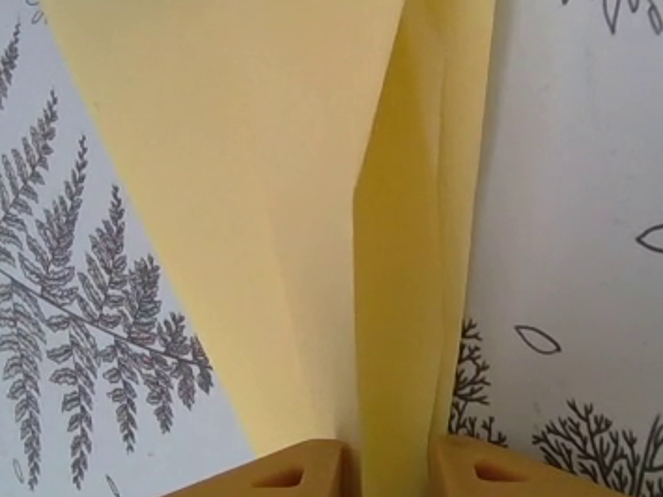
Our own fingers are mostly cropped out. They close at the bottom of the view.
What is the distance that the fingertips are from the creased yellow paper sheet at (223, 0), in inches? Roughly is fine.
3 in
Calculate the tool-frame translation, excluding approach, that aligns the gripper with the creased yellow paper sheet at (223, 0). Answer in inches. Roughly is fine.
1 in to the left, then 2 in up
